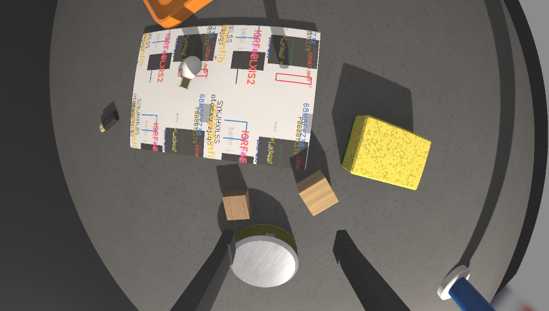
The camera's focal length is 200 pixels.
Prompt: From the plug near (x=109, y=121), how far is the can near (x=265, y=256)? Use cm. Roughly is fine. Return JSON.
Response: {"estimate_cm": 27}

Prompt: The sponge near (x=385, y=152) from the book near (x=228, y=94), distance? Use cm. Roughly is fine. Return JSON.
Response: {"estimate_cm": 18}

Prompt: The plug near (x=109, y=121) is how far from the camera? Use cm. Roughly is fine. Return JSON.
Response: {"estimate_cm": 21}

